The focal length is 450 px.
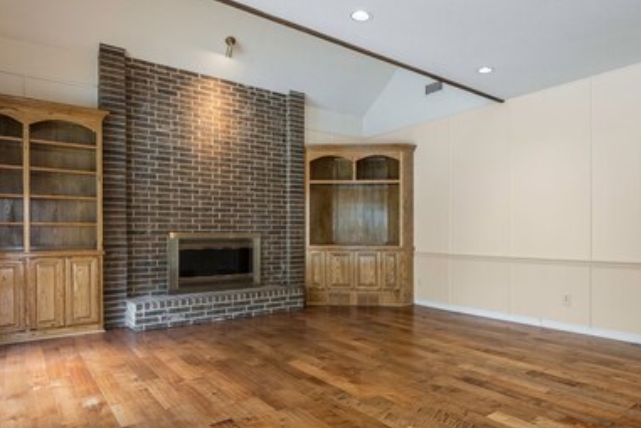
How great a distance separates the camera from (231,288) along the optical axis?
592cm

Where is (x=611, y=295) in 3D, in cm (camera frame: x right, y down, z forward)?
(288, 81, 395)

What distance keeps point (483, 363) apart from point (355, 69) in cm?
450

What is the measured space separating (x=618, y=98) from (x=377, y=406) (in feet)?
11.9

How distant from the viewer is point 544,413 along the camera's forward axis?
2.41 meters

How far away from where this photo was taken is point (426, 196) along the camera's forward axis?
20.3 feet

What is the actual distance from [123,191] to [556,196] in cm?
475

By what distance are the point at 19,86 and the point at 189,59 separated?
5.51ft

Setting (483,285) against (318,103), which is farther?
(318,103)

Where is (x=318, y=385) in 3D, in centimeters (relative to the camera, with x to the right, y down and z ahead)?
(1, 120, 310)

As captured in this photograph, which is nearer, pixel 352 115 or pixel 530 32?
pixel 530 32

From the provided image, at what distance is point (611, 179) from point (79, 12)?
5.52 meters

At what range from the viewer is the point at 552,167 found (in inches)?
177

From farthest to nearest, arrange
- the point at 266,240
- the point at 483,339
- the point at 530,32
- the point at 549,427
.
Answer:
the point at 266,240 > the point at 483,339 > the point at 530,32 > the point at 549,427

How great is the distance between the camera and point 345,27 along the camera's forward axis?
11.5ft

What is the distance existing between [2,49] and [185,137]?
1805mm

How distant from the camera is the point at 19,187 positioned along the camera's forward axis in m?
4.95

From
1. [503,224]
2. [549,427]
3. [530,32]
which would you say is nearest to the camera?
[549,427]

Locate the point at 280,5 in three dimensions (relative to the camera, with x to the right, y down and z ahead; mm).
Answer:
(-239, -1428, 3246)

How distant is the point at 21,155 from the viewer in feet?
16.2

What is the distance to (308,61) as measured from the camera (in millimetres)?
6131

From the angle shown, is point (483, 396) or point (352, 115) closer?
point (483, 396)

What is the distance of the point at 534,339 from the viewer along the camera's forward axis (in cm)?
403
